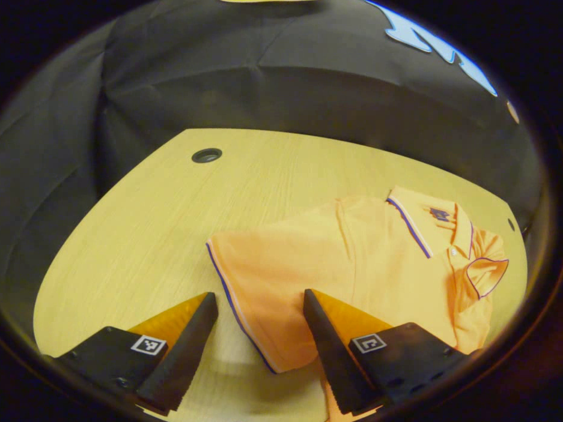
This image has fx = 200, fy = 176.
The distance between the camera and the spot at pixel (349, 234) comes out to 21.1cm.
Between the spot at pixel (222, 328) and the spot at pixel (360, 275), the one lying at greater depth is the spot at pixel (360, 275).
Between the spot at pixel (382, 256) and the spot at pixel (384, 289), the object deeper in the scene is the spot at pixel (382, 256).
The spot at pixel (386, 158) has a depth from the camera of 39.0cm.
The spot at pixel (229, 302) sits 13.7cm from the camera.
